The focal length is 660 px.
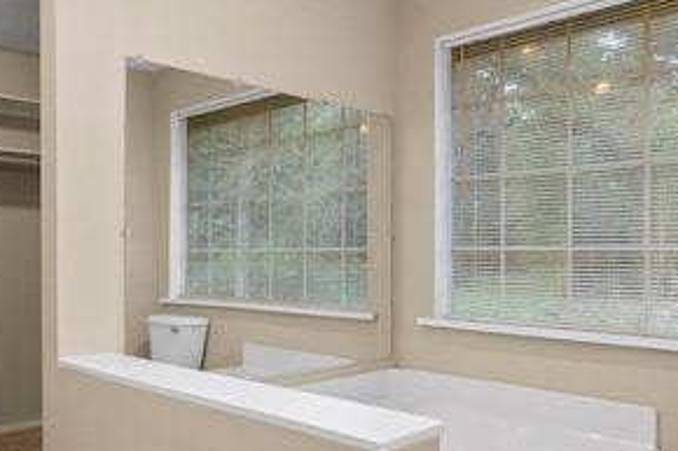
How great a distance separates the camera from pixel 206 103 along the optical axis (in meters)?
2.47

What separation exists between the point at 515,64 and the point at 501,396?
144 centimetres

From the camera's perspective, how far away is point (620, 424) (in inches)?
96.9

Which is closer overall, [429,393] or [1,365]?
[429,393]

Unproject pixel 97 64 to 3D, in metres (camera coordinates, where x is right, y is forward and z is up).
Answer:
(-0.77, 2.13, 0.51)

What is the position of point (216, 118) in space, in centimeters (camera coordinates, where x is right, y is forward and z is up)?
(-46, 252, 40)

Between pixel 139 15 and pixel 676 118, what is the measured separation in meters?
1.94

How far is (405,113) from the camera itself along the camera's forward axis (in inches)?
128

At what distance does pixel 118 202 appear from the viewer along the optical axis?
2.17m

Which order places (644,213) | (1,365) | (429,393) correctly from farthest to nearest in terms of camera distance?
1. (1,365)
2. (429,393)
3. (644,213)

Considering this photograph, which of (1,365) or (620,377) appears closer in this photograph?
(620,377)

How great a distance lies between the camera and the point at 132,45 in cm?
222

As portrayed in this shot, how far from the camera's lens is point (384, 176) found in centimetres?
318

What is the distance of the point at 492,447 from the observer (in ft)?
8.82

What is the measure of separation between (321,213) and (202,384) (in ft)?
4.55

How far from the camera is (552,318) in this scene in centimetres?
272

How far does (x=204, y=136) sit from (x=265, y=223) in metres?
0.45

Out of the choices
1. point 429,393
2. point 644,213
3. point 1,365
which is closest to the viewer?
point 644,213

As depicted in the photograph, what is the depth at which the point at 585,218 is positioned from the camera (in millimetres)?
2634

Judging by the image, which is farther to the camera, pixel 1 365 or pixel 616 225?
pixel 1 365

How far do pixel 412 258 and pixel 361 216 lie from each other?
340 mm

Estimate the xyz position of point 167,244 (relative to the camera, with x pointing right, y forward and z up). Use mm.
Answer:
(-614, 2359, -71)

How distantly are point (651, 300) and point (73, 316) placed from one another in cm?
205
